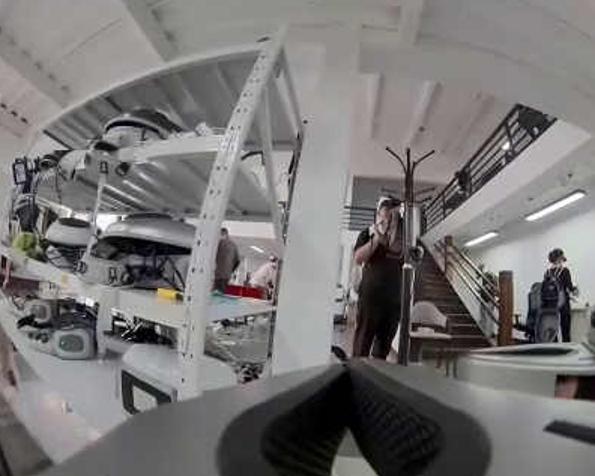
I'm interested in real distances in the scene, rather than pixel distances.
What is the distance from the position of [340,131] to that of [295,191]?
13.73 inches

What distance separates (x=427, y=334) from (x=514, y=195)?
239.8 centimetres

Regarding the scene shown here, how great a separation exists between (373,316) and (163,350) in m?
1.271

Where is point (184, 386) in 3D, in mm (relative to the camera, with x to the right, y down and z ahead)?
(-238, 291, 390)

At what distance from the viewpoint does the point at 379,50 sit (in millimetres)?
1104

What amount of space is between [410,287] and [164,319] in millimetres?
987

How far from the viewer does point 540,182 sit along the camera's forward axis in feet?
6.039

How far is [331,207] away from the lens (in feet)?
2.842

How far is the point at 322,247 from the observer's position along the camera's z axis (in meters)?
0.832

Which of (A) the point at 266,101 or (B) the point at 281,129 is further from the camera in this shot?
(B) the point at 281,129

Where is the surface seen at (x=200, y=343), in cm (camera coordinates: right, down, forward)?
(-19.9, 20.6, 42.0)

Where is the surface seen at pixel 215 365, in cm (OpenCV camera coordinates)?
(-26.0, 38.1, 62.6)

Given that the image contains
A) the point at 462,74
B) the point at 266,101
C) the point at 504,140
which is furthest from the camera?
the point at 504,140

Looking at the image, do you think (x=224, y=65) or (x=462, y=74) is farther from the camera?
(x=462, y=74)

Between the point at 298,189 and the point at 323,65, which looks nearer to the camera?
the point at 298,189

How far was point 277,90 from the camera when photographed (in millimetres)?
777

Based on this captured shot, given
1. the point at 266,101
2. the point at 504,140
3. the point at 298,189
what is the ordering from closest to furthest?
the point at 266,101 → the point at 298,189 → the point at 504,140

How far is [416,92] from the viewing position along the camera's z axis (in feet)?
12.372

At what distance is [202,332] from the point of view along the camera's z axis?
0.428 m

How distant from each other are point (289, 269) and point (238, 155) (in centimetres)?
44.4

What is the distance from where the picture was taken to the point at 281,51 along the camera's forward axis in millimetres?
654

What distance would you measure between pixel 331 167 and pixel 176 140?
0.575 m

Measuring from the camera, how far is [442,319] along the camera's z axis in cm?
201.4
